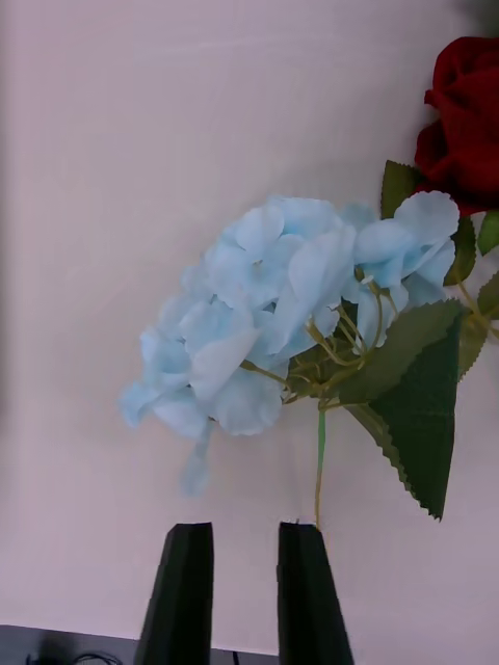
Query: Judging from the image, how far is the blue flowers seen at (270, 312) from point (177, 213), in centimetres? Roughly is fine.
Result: 9 cm
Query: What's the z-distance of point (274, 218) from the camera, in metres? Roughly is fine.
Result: 0.18 m
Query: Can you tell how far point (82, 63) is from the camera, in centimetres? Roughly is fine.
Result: 20 cm
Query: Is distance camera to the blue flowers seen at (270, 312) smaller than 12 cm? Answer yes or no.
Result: no
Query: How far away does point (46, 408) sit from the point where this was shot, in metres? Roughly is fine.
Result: 0.26 m
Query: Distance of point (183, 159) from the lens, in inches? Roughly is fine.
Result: 8 in
